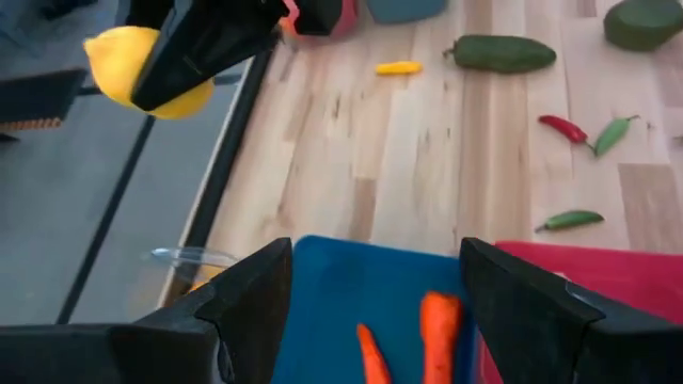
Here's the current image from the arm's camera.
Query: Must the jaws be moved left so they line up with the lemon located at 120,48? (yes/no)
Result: Yes.
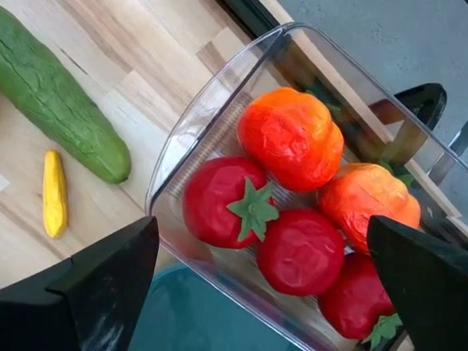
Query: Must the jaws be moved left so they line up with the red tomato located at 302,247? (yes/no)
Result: No.
